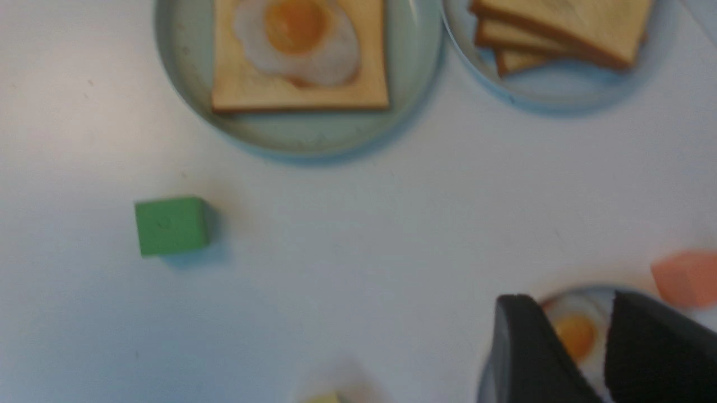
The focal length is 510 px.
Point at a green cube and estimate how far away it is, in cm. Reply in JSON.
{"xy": [172, 231], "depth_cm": 30.4}
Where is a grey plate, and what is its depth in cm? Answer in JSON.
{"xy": [297, 133], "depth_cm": 35.1}
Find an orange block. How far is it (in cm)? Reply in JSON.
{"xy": [685, 272], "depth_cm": 36.8}
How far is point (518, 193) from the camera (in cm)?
38.0
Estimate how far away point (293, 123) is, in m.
0.351
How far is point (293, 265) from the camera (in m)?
0.350
